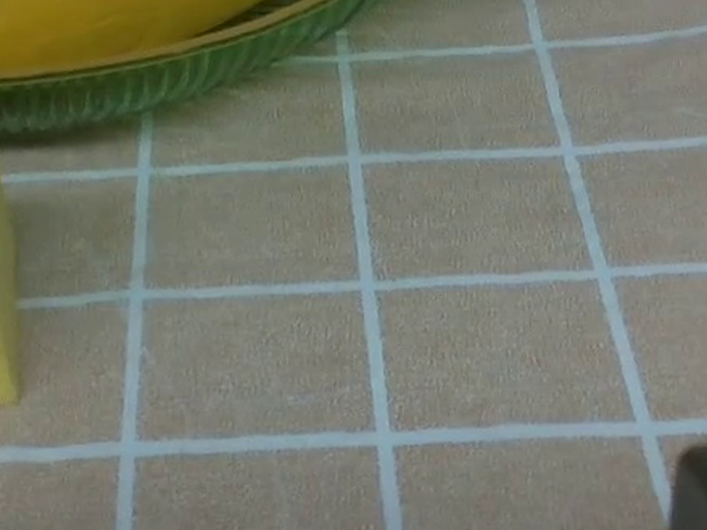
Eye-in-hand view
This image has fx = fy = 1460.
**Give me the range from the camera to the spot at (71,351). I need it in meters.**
0.295 meters, roughly.

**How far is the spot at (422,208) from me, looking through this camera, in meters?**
The depth is 0.324 meters.

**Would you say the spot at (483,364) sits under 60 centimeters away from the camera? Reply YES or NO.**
YES

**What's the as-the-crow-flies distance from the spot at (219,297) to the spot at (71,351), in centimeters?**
Roughly 3.3 centimeters.

